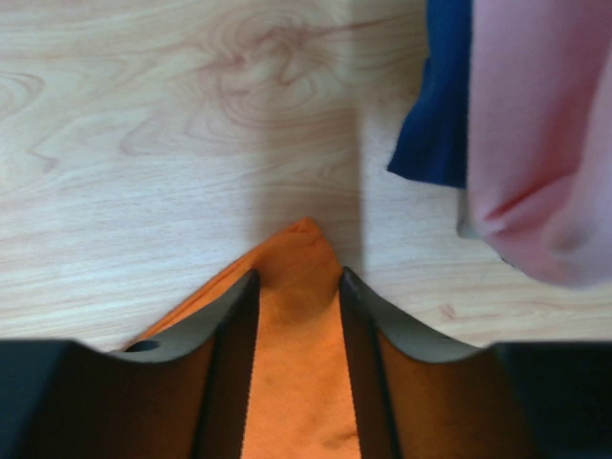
Is the separation between the orange cloth at (298, 288) and the camera under 30 cm?
a: Yes
b: No
a
which one closer to camera, point (382, 376) or point (104, 319)?
a: point (382, 376)
b: point (104, 319)
a
How much distance lies between point (382, 376) and the orange cloth at (298, 288), point to point?
a: 13.8 cm
b: 2.9 cm
c: 4.9 cm
d: 8.2 cm
d
